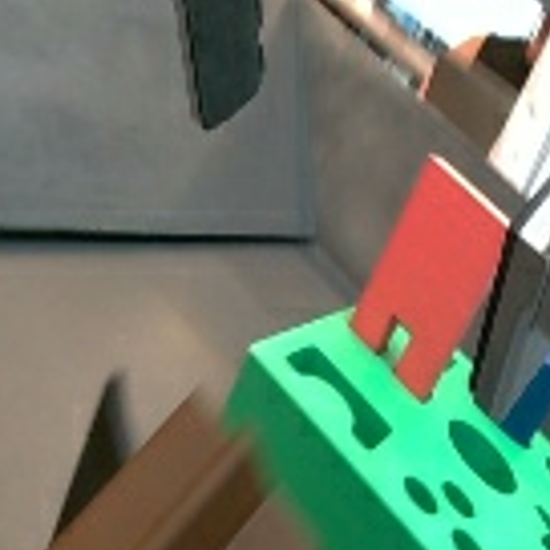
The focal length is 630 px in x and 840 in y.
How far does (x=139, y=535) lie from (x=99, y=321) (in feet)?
0.714

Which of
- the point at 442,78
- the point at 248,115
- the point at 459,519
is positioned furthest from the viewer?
the point at 442,78

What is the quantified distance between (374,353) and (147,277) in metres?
0.158

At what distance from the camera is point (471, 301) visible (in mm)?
378

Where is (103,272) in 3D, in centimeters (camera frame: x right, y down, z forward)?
(-10.9, 0.0, 41.3)

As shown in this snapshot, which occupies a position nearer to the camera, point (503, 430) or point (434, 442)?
point (434, 442)

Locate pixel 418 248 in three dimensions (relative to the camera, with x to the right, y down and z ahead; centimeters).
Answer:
(9.1, -1.2, 39.4)

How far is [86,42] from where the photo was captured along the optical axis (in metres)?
0.447

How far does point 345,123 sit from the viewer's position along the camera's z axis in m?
0.654

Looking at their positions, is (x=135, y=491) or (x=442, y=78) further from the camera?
(x=442, y=78)

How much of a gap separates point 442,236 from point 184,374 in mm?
170

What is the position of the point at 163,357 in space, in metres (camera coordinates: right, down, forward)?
(-0.066, 0.038, 0.382)

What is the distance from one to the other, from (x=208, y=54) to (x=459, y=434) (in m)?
0.322

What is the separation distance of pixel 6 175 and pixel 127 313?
90 millimetres

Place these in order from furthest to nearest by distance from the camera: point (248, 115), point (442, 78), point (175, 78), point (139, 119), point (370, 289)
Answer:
point (442, 78)
point (248, 115)
point (175, 78)
point (139, 119)
point (370, 289)

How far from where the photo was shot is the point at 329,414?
33.1 centimetres

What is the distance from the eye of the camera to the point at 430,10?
1.279 meters

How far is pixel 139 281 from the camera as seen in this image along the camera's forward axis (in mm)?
428

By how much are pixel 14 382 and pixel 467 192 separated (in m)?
0.261

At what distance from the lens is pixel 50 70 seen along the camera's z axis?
41.9 centimetres

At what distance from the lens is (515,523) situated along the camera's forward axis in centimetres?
35.2

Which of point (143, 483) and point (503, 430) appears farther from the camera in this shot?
point (503, 430)

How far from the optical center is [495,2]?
1.213 m
